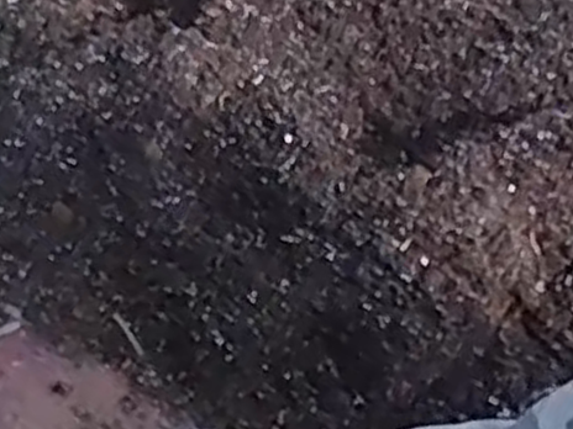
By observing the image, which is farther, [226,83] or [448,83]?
[448,83]

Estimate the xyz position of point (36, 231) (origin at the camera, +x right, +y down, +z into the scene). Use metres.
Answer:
(-0.220, 0.015, 0.828)

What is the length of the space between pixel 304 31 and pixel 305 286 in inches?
11.91

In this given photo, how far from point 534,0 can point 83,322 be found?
555 millimetres

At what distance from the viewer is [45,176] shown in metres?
0.840

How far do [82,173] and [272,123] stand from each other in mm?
179

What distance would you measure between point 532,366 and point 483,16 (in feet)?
1.212

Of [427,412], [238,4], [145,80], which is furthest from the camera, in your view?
[238,4]

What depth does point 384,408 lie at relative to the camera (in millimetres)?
745

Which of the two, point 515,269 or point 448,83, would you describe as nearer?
point 515,269

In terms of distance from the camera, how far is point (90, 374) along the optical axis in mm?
769

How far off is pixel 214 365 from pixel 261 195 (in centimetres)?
14.6

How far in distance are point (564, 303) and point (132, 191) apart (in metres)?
0.361

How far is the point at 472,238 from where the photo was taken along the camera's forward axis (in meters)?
0.780

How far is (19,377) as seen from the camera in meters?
0.766

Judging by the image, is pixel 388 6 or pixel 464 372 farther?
pixel 388 6

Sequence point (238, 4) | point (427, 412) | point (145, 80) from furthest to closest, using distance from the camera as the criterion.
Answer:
point (238, 4), point (145, 80), point (427, 412)

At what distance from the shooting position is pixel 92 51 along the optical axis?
0.873 metres

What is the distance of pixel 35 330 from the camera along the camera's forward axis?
31.12 inches

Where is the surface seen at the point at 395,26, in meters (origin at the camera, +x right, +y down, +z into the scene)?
(0.107, -0.186, 0.951)

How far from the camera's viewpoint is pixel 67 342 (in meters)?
0.785

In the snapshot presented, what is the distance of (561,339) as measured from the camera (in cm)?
77.5

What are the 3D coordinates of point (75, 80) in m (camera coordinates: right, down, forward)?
(-0.194, -0.124, 0.866)
